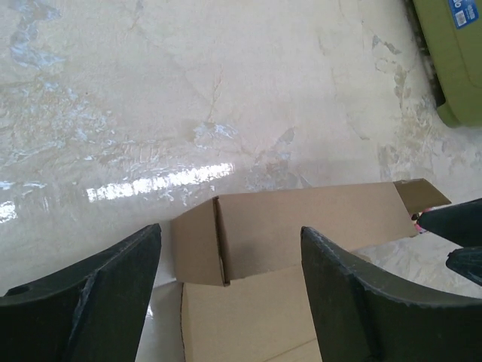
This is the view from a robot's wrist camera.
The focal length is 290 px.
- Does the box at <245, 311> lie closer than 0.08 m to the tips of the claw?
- Nope.
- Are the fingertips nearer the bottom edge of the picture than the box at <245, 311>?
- Nope.
